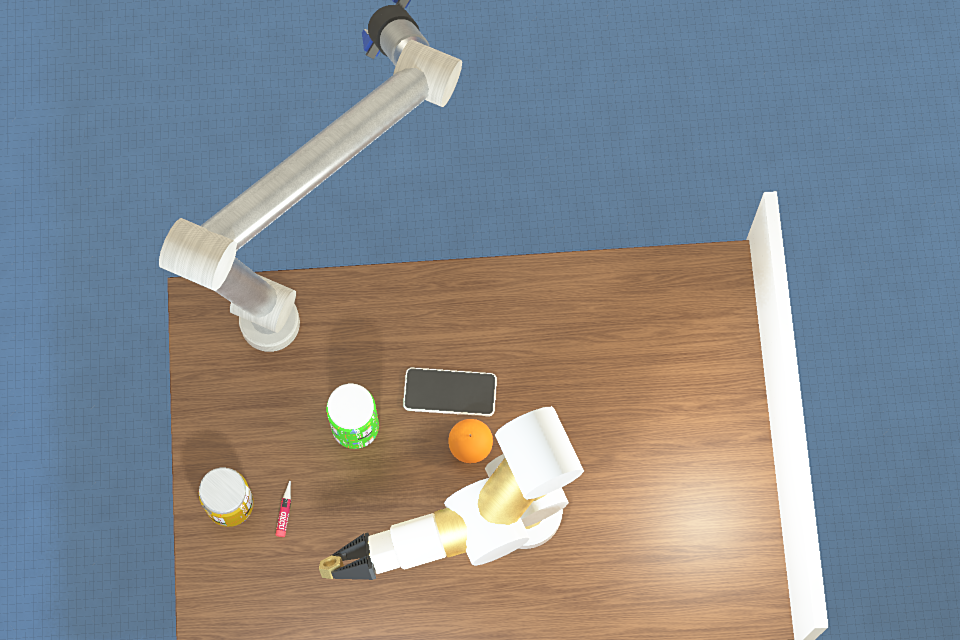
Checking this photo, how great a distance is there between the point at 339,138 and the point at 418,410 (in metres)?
0.59

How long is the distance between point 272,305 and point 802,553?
89.4cm

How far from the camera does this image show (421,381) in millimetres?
3323

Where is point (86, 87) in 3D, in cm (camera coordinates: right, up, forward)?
(-83.3, 49.2, 435.3)

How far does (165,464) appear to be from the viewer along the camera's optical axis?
13.492 ft

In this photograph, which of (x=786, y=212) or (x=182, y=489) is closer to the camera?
(x=182, y=489)

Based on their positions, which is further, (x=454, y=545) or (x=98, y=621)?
(x=98, y=621)

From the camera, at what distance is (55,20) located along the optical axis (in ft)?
14.43

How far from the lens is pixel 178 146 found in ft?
14.15

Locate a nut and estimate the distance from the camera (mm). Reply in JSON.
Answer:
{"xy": [330, 566], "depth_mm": 3000}

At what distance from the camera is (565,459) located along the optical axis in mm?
2871

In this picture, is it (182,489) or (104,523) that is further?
(104,523)

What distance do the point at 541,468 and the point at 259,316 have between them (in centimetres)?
59.1

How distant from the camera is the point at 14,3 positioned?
4411mm

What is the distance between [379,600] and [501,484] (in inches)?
16.17

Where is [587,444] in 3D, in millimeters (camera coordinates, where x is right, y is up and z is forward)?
(173, -200, 3301)

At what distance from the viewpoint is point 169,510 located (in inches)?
160.81

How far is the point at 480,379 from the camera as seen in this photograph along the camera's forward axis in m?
3.32
